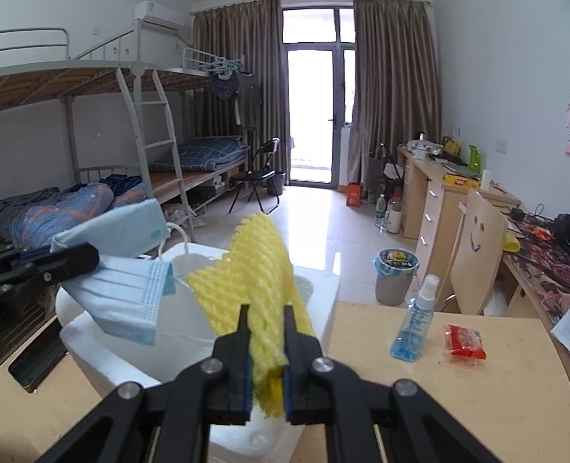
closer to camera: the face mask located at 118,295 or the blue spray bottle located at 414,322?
face mask
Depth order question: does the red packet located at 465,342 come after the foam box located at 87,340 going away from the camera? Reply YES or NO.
YES
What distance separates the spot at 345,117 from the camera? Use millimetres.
3317
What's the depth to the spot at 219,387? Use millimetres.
70
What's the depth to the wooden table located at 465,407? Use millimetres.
235
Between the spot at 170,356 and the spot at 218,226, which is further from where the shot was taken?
spot at 218,226
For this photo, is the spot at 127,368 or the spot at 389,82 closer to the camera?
spot at 127,368
